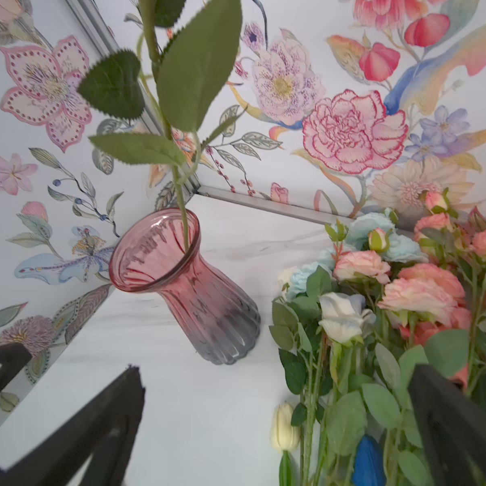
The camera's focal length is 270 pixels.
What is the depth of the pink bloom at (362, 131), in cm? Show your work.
Physical span ≈ 14.8 cm
Edge pixels: (303, 129), (405, 134)
Apparent span = √((405 − 303)² + (134 − 129)²) = 102 px
Depth = focal length × physical span / apparent span = 270 × 14.8 / 102 = 39.2 cm
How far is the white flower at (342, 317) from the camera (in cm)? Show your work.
Physical span ≈ 5.7 cm
Edge pixels: (322, 317), (375, 318)
Apparent span = √((375 − 322)² + (318 − 317)²) = 53 px
Depth = focal length × physical span / apparent span = 270 × 5.7 / 53 = 29.0 cm
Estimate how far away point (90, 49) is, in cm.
49.8
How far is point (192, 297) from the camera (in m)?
0.300
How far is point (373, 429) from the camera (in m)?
0.293
